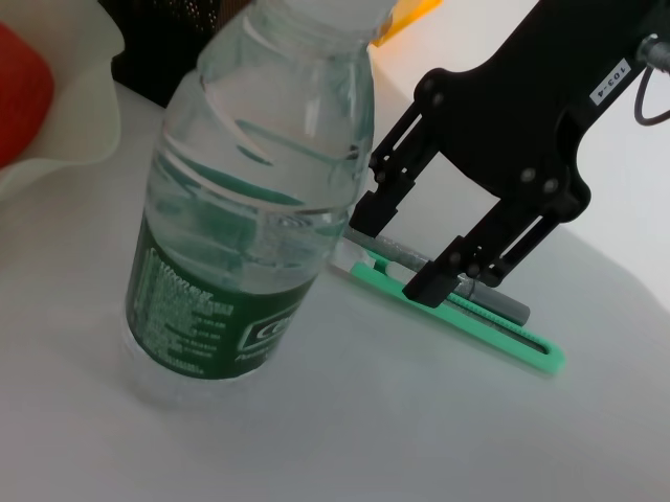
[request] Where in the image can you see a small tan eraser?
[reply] I don't see the small tan eraser anywhere in the frame.
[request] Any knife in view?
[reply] yep
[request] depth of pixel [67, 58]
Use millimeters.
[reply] roughly 278 mm
